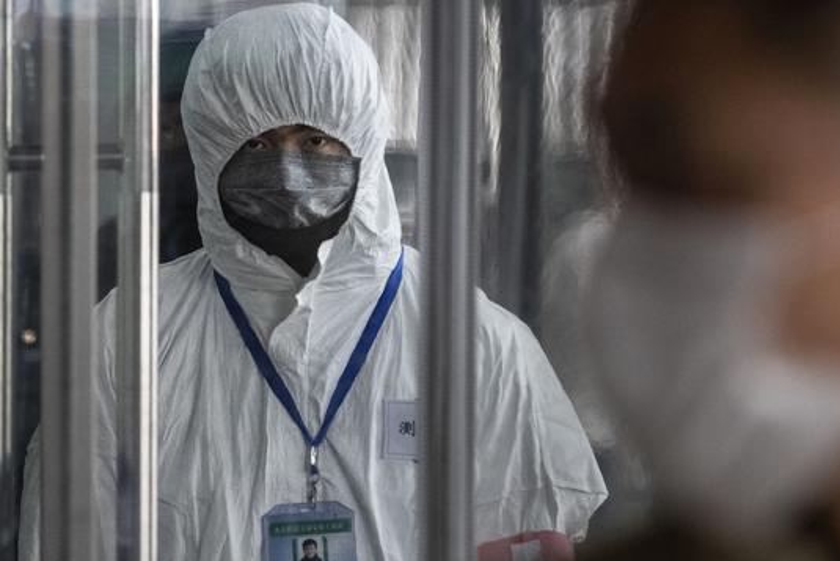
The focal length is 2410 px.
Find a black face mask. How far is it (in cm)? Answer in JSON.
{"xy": [288, 201], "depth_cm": 255.0}
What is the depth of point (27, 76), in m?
2.267
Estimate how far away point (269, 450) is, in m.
2.487
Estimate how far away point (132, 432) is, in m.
2.340
